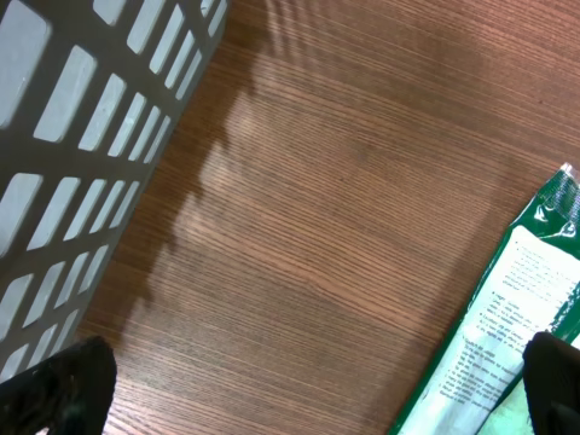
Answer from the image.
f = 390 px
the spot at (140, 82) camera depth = 16 cm
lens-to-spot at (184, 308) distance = 26 cm
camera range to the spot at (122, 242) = 26 cm
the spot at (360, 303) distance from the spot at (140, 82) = 18 cm
